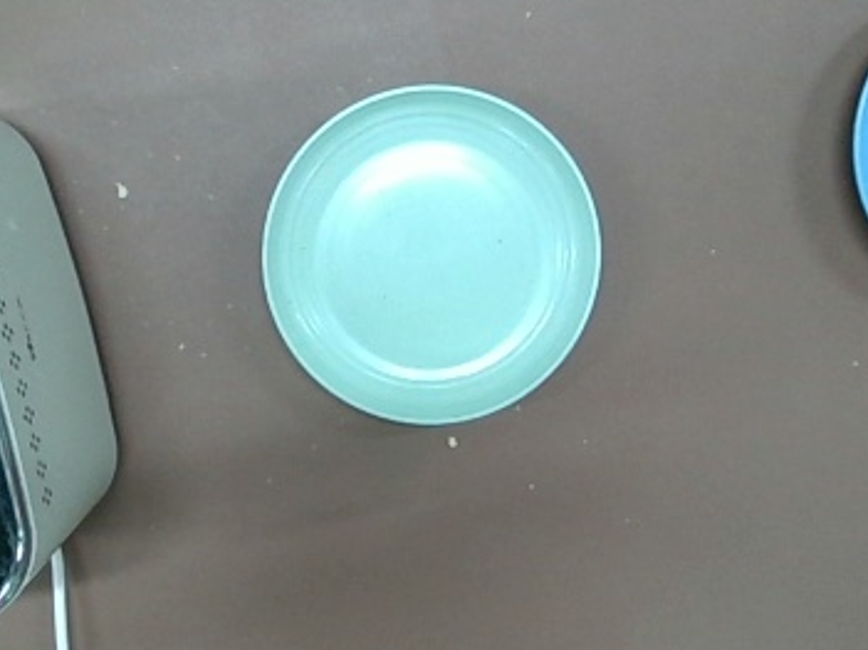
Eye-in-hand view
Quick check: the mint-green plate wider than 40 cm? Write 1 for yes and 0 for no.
0
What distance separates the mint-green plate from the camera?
57.9 cm
